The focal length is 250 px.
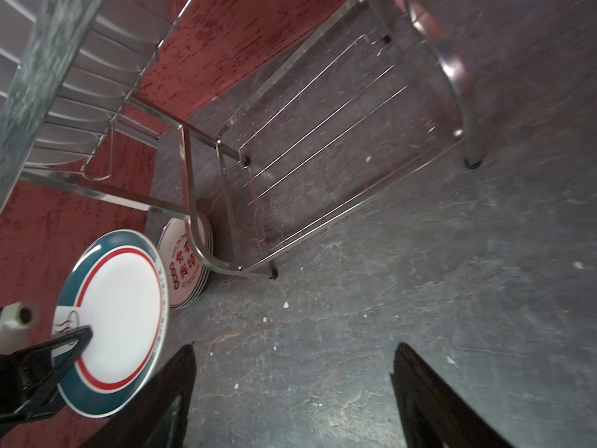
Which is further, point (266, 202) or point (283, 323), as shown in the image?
point (266, 202)

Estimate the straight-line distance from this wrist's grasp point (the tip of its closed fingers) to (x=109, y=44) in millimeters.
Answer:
183

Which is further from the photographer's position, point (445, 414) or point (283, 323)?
point (283, 323)

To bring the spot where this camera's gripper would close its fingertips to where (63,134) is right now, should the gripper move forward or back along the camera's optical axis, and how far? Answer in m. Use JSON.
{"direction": "forward", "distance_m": 0.068}

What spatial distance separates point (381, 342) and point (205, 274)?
32.7 centimetres

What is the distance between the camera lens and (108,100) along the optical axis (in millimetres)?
171

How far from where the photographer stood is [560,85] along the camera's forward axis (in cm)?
26.4

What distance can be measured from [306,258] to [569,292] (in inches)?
11.01

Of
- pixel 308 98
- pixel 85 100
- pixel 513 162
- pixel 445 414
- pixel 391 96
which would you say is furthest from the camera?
pixel 308 98

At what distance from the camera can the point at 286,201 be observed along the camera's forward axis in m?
0.438

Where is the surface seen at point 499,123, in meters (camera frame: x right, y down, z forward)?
(0.224, -0.105, 0.287)

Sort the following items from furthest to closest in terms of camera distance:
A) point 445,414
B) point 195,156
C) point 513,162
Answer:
point 195,156, point 513,162, point 445,414

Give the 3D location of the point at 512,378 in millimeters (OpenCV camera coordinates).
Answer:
(199, 134, 243)

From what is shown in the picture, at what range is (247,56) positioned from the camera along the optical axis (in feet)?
1.845

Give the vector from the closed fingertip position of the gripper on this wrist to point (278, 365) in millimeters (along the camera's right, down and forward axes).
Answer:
(-29, 151, 289)

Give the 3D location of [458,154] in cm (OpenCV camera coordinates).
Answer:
(18.9, -7.8, 30.4)

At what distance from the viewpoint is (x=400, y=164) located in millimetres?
340

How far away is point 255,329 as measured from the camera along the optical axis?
0.422m

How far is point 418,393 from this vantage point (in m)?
0.079

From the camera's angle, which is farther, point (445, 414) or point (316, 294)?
point (316, 294)

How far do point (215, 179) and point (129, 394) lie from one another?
406 millimetres

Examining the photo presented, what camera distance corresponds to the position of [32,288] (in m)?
0.544

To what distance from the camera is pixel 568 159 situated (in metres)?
0.251

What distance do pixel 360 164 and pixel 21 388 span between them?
0.493m

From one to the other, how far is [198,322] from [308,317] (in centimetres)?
26.2

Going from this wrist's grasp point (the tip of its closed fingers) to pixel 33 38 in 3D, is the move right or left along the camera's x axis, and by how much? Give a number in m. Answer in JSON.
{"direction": "left", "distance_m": 0.095}

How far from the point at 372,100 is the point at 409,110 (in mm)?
60
